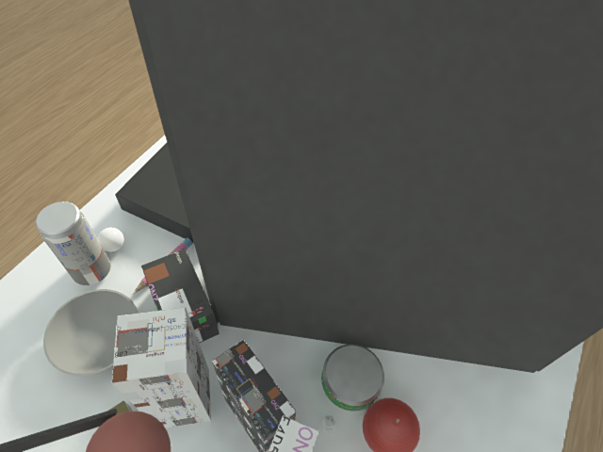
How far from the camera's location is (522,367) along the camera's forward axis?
0.650 meters

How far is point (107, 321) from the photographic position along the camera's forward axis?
0.672m

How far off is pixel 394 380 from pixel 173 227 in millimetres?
428

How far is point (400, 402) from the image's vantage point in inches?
22.50

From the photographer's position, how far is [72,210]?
2.024 feet

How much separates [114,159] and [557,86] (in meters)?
1.807

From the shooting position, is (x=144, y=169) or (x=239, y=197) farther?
(x=144, y=169)

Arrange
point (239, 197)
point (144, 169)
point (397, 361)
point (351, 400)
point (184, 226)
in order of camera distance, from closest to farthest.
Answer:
point (239, 197), point (351, 400), point (397, 361), point (184, 226), point (144, 169)

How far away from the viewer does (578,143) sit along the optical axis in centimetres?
32.0

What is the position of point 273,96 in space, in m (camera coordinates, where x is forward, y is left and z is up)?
(0.324, 0.020, 0.094)

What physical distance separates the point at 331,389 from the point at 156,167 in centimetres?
48.9

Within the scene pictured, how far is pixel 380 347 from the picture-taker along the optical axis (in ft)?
2.182

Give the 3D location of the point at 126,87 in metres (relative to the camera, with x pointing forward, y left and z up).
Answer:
(2.101, 0.821, 0.653)

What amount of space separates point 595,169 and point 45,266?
75.6 cm

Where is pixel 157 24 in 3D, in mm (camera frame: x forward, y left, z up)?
(291, 94, 131)

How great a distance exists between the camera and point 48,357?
0.609 m

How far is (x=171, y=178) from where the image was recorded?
0.793m

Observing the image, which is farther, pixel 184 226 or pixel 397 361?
pixel 184 226

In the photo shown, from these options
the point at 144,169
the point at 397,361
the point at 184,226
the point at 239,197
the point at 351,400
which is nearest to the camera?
the point at 239,197

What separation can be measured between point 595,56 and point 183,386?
451 mm

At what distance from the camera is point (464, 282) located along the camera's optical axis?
1.599 feet

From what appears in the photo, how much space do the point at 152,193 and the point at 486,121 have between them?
59.8 centimetres

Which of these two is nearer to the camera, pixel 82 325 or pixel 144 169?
pixel 82 325
